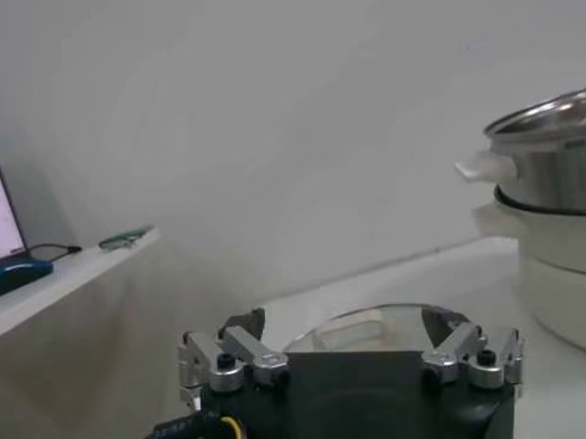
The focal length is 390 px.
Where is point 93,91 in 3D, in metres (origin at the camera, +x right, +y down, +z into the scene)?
(-0.358, -0.231, 0.735)

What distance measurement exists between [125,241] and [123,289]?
301 millimetres

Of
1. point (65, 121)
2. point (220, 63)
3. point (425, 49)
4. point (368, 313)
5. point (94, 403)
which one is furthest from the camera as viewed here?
point (94, 403)

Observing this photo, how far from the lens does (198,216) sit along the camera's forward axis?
2.507 feet

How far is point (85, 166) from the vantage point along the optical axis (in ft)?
2.533

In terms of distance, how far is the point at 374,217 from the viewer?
2.342 feet

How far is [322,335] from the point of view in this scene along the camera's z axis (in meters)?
0.441

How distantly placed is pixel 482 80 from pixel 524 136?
366 millimetres

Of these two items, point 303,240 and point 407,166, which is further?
point 303,240

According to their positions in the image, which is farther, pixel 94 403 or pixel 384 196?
pixel 94 403

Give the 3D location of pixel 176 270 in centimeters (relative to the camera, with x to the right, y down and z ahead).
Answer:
(-23.1, 10.1, 79.8)

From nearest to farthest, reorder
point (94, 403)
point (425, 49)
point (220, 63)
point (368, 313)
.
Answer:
point (368, 313) < point (425, 49) < point (220, 63) < point (94, 403)

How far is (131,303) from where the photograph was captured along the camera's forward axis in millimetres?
831

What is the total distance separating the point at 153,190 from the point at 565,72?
75.0cm

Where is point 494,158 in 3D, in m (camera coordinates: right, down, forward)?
(0.195, -0.059, 0.364)

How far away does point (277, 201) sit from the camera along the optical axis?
0.734 meters

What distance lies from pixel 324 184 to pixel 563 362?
460 mm

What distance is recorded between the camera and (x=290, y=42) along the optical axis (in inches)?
26.11

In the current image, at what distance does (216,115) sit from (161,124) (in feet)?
0.342

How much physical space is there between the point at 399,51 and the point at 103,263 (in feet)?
1.804

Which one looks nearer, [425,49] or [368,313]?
[368,313]

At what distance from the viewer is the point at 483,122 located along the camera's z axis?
0.645 m

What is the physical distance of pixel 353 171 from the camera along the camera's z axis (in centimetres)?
69.9
